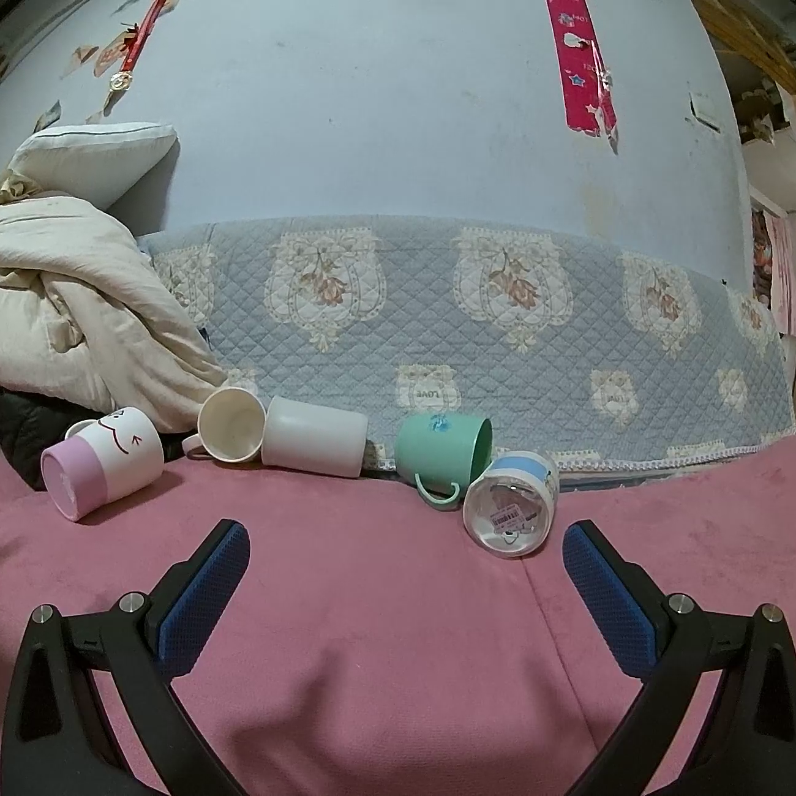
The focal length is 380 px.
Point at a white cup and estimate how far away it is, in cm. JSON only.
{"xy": [310, 438], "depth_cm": 38.7}
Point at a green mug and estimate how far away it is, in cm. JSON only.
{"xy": [443, 452], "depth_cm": 37.5}
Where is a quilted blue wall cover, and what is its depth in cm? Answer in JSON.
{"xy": [602, 357], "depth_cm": 52.8}
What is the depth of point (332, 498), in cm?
35.5
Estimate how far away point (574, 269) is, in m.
0.533
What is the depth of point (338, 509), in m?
0.337
